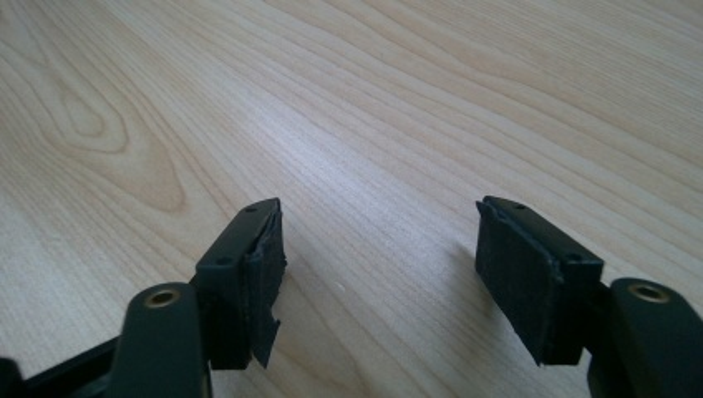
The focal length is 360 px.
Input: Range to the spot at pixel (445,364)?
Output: Around 0.094 m
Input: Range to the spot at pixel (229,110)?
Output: Around 0.140 m
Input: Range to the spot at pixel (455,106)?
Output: Around 0.141 m
